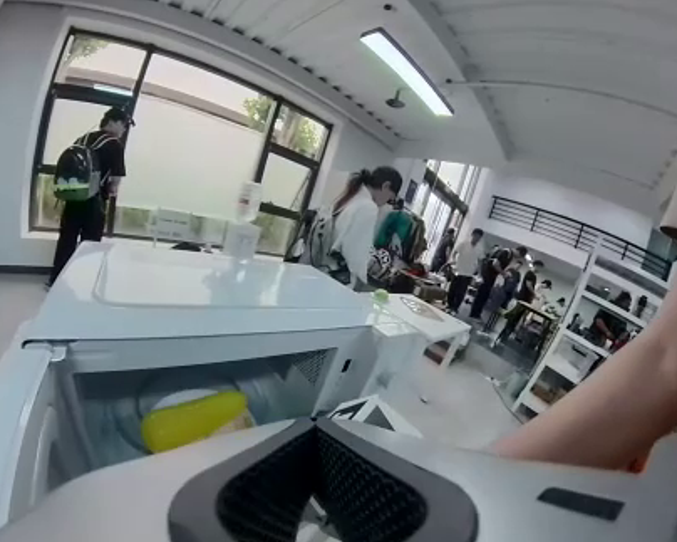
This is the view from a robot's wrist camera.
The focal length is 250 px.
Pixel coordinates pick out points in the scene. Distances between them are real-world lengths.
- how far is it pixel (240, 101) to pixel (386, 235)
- 3.16 m
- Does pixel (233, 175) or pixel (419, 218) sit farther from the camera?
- pixel (419, 218)
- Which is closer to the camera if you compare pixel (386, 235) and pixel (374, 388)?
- pixel (374, 388)
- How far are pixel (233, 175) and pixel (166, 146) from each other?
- 0.90 m
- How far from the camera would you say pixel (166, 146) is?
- 2.42 m
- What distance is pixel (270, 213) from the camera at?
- 3.66 m
